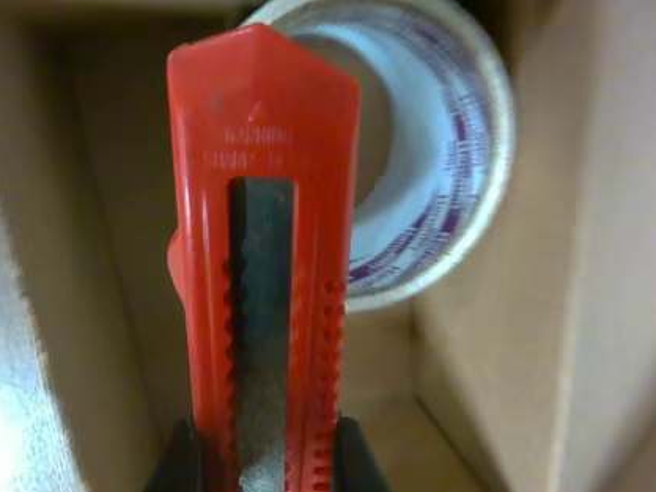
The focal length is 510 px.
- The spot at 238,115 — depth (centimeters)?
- I'd say 6.3 centimeters.
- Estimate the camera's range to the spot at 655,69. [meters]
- 0.146 meters from the camera.
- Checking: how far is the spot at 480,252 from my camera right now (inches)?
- It's 7.1 inches away.
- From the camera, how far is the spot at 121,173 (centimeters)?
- Maybe 19.5 centimeters.
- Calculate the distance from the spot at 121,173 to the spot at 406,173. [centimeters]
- 11.2 centimeters
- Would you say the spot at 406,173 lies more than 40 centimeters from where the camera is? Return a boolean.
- False
